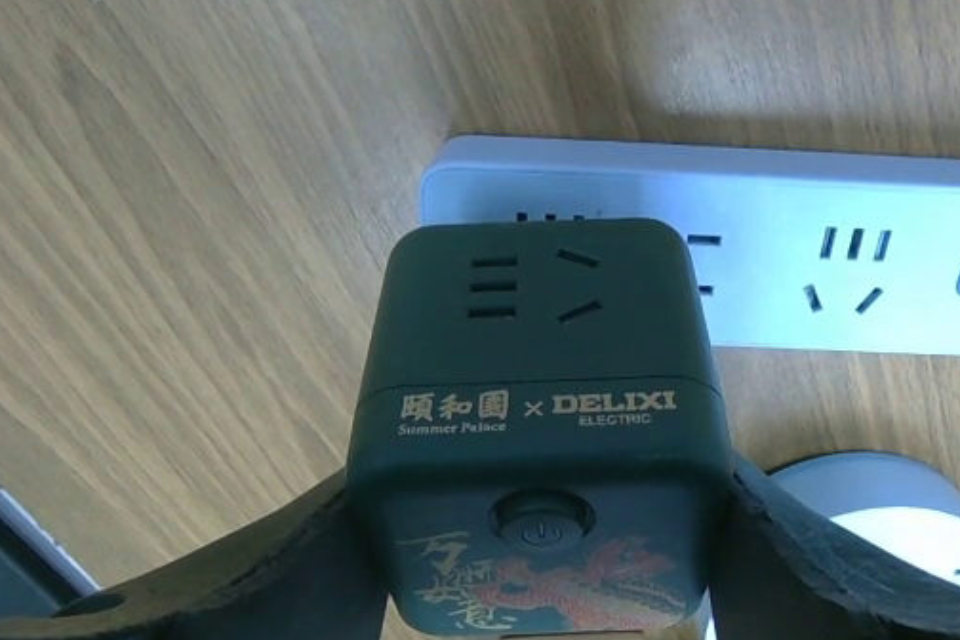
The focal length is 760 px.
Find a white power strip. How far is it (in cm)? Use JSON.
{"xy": [821, 250], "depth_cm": 17.3}
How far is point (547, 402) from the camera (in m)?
0.11
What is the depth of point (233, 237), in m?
0.20
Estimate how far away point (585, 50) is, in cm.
17.5
